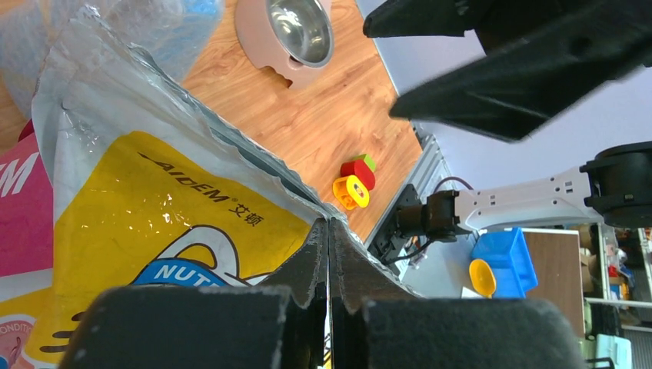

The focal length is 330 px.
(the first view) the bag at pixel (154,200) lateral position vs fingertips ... Left 7.4 cm
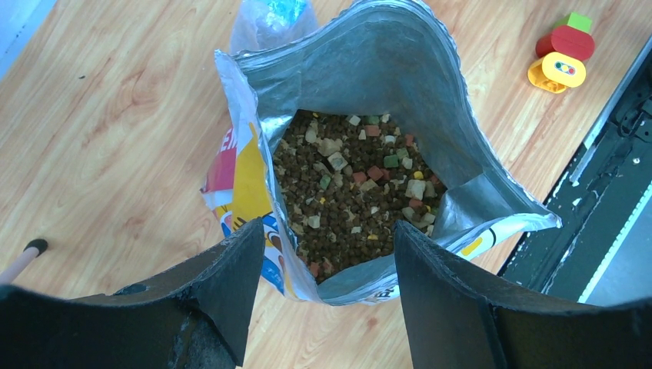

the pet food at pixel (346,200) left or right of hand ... Right
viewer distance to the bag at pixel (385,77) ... 28.2 cm
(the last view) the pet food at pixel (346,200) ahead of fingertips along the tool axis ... 12.9 cm
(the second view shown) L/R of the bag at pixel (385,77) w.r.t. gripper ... Right
